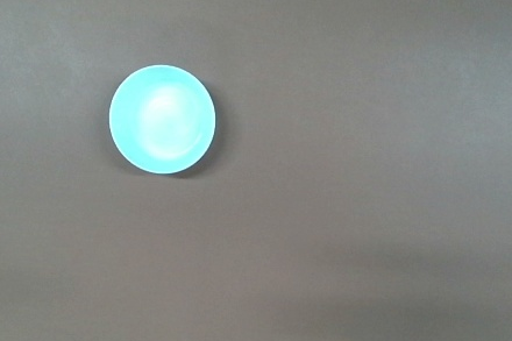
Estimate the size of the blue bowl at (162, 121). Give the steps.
Real span ~ 12.2 cm
Opposite edges: (162, 65), (162, 173)
Span in the image = 173 - 65 = 108 px
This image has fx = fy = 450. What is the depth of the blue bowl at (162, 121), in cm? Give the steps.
Distance from the camera = focal length * real span / span in the image = 450 * 12.2 / 108 = 50.8 cm
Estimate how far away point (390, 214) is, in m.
0.553
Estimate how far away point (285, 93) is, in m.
0.534
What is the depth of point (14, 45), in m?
0.529
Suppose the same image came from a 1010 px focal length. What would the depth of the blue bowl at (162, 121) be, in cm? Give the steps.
Distance from the camera = focal length * real span / span in the image = 1010 * 12.2 / 108 = 114.1 cm
